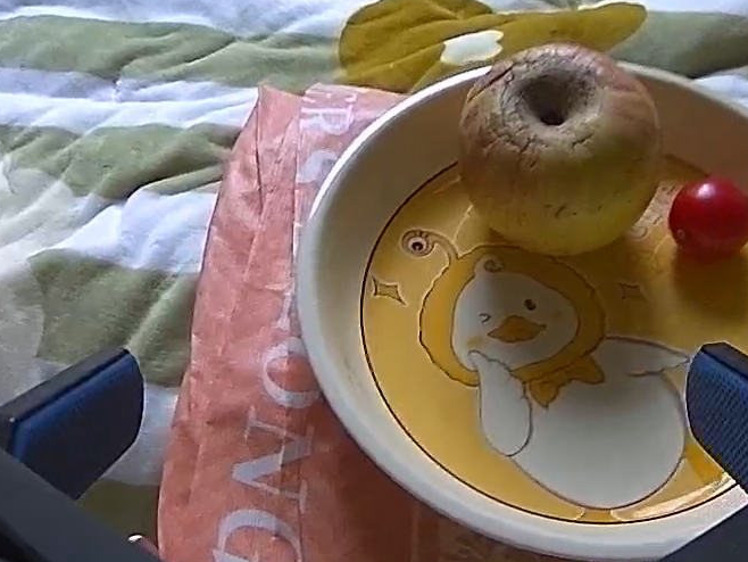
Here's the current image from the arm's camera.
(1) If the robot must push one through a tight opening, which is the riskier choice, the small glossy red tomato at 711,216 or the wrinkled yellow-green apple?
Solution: the wrinkled yellow-green apple
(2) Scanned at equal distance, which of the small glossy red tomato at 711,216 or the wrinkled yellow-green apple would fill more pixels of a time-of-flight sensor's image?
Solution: the wrinkled yellow-green apple
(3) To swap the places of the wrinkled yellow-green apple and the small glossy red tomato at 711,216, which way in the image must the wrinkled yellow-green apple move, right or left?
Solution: right
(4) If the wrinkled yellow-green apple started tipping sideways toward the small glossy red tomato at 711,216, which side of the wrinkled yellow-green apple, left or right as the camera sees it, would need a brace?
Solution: right
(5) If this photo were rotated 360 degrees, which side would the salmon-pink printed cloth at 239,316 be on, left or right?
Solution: left
